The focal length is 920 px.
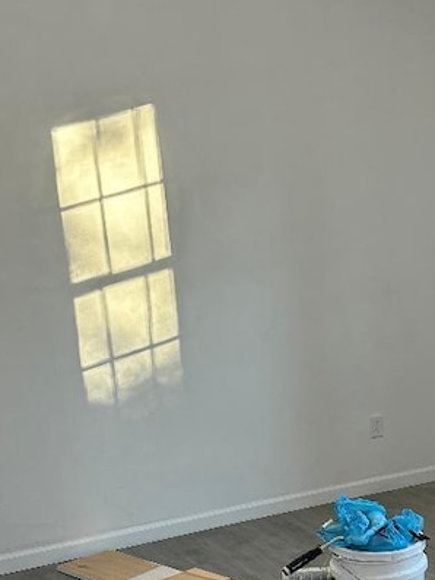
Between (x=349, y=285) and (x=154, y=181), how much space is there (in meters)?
1.18

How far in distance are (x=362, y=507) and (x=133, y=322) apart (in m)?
1.88

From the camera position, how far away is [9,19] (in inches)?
164

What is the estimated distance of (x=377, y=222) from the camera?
194 inches

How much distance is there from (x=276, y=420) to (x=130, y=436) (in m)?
0.78

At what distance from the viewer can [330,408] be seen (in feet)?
15.8

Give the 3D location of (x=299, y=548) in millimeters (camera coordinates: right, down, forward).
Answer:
(377, 1182, 4103)

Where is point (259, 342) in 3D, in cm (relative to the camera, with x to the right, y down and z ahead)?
(21, 27, 464)

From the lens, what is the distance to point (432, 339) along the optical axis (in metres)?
5.07

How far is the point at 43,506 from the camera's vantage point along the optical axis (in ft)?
13.8

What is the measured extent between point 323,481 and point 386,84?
6.89 ft

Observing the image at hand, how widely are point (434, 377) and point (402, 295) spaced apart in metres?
0.51

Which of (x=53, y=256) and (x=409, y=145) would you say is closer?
(x=53, y=256)

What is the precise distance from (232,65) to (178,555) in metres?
2.33

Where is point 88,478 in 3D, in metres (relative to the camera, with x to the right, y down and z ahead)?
(-0.61, 0.89, 4.29)

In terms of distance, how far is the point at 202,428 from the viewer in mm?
4521

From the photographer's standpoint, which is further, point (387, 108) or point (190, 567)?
point (387, 108)

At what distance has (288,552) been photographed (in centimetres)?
406

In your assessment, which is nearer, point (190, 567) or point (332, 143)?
point (190, 567)

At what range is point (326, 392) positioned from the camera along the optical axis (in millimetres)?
4797

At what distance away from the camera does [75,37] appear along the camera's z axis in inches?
168
